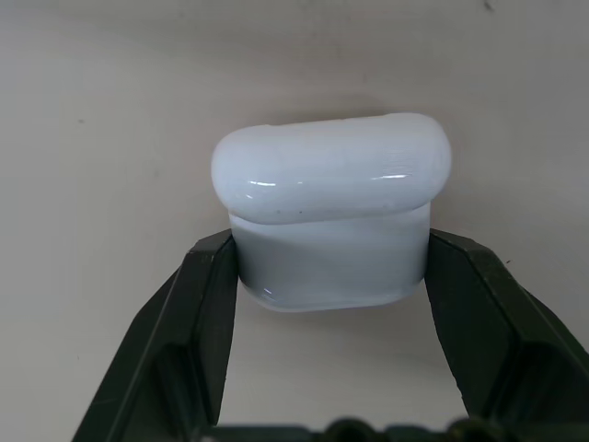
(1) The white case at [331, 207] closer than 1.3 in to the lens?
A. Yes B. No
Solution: B
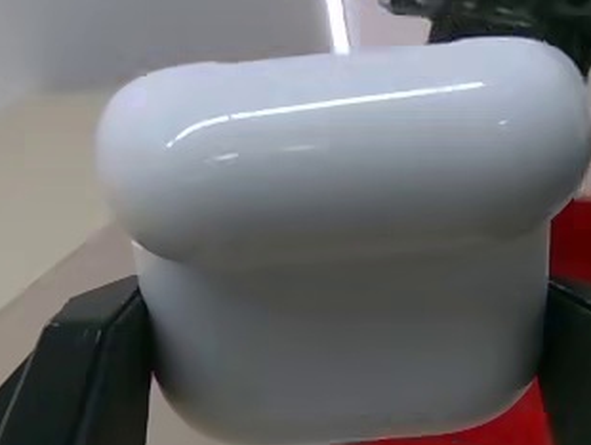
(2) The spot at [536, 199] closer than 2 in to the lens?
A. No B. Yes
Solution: A
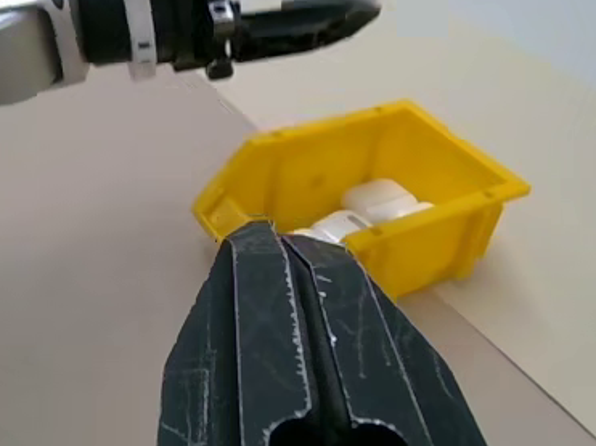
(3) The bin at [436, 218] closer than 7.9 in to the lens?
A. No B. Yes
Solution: A
